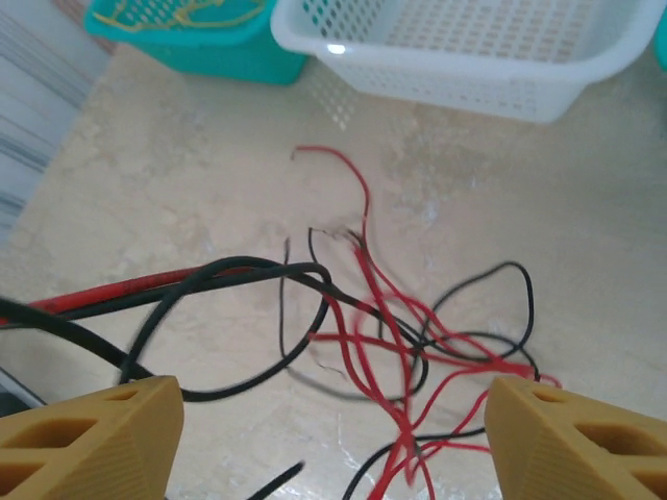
Question: Estimate the camera's range to pixel (635,263).
Answer: 27.8 centimeters

Question: How far into the scene is pixel (497,463), counting from the camera?
Answer: 9.0 centimeters

Question: How far does pixel (409,374) lie from the point of view of this shot?
Answer: 30.7 centimeters

Question: Please report the distance between the lens and pixel (162,38).
Answer: 38.6 centimeters

Question: distance from camera to pixel (218,236)?
Answer: 41.8 centimeters

Question: Distance between pixel (218,236) and pixel (635,263) please
Answer: 35.2 centimeters

Question: Which object lies further away from the lens, pixel (292,360) or pixel (542,63)?
Answer: pixel (292,360)

Question: Tell me the distance between pixel (497,463) and pixel (162,38).
Answer: 43.3 centimeters

